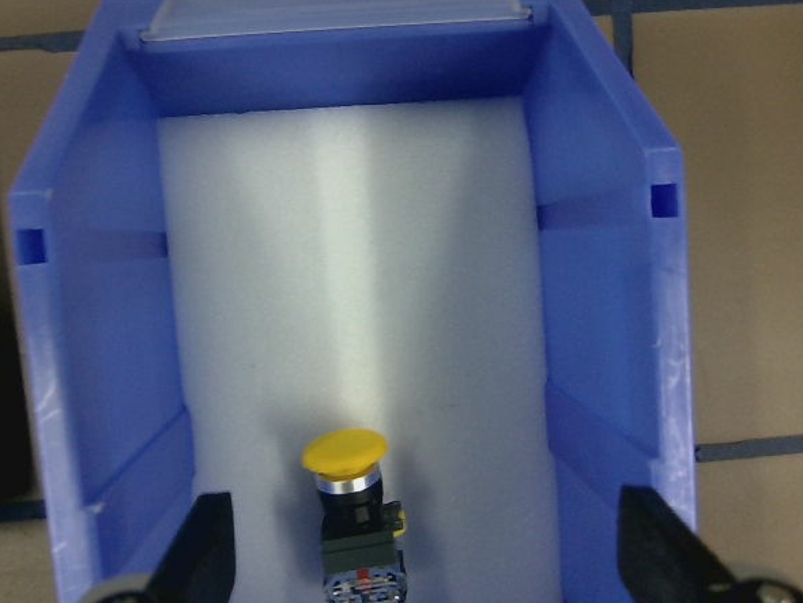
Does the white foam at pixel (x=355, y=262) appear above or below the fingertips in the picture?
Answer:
Above.
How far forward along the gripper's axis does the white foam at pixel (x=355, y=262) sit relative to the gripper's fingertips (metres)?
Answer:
About 0.145 metres.
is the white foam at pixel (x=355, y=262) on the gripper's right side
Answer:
No.
